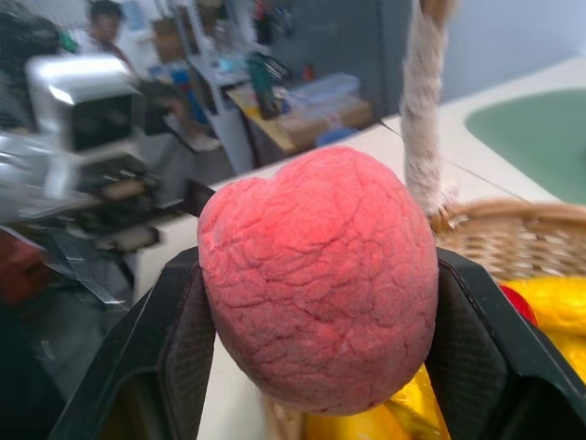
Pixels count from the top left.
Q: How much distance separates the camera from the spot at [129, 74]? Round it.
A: around 0.20 m
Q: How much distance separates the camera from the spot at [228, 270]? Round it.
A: around 0.07 m
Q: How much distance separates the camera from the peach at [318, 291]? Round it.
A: around 0.07 m
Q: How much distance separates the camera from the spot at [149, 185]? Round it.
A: around 0.23 m
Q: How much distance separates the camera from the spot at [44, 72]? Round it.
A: around 0.18 m
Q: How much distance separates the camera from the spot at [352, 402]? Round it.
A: around 0.07 m
